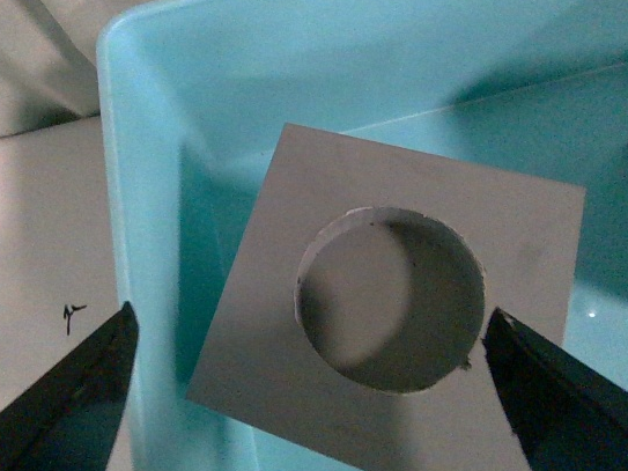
1. how much left or right till im lined up with the round-hole cube
2.7 centimeters to the right
2. Estimate depth: the round-hole cube.
12.8 centimeters
3. My camera shows the round-hole cube; should I move up or down in this frame to point straight at it?
down
